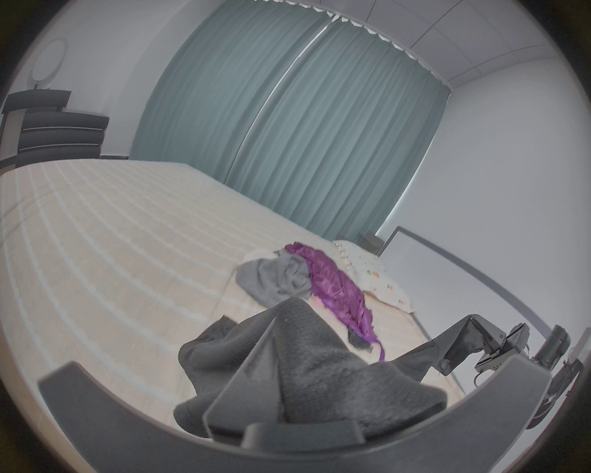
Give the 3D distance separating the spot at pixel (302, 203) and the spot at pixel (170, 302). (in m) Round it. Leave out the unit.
1.5
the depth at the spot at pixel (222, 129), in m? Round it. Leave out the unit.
1.4
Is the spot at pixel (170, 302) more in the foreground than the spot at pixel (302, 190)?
yes
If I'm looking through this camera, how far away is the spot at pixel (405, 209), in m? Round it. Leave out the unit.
1.4
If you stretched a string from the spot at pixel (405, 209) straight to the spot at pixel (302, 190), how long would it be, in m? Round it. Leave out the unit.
1.0
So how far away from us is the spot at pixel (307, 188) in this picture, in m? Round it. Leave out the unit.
1.6
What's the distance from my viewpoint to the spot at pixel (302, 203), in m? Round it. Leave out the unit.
1.6
